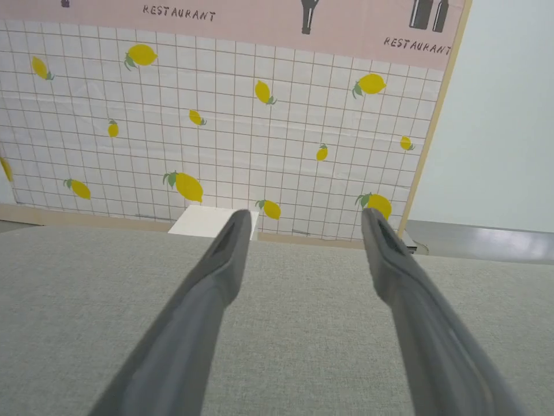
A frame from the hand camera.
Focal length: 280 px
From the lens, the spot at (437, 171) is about 98.6 cm away.
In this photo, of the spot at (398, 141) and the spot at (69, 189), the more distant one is the spot at (69, 189).
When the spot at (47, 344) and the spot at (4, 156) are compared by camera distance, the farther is the spot at (4, 156).
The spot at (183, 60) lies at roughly 71.9 cm from the camera.
